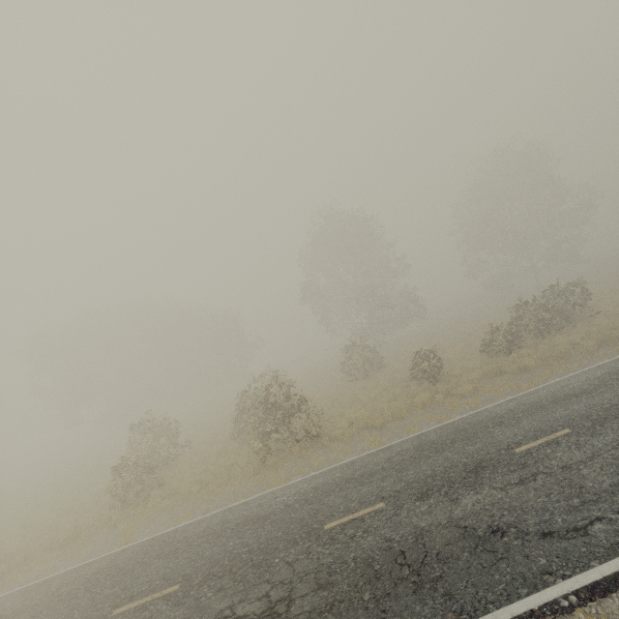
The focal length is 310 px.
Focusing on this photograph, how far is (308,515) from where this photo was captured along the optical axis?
9289 millimetres

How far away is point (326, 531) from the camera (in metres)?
8.31

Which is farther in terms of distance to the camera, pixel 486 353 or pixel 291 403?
pixel 486 353

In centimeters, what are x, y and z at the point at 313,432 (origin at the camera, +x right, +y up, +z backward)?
(21, -605, -1517)

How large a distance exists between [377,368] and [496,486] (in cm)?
1781

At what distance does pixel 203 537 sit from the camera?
33.3 ft

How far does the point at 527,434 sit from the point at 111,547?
618 inches

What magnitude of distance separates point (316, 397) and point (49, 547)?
15846 millimetres

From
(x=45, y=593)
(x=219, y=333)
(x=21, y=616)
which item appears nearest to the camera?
(x=21, y=616)

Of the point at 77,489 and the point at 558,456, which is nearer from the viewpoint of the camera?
the point at 558,456

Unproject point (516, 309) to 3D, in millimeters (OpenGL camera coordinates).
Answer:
(12914, -30, -19266)

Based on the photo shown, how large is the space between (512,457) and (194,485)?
13.3 meters

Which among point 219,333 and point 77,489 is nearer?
point 77,489

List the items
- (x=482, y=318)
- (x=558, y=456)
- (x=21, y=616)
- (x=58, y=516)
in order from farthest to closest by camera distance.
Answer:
(x=482, y=318) > (x=58, y=516) > (x=21, y=616) > (x=558, y=456)

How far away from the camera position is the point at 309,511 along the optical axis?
950 cm

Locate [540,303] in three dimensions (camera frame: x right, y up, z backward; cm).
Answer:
(1402, 38, -1881)

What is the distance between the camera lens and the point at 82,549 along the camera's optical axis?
12531 millimetres

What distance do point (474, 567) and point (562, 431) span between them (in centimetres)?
540

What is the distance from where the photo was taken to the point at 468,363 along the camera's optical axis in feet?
63.2

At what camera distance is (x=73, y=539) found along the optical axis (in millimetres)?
13547

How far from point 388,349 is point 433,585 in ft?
94.7

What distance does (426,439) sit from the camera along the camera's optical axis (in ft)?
37.9
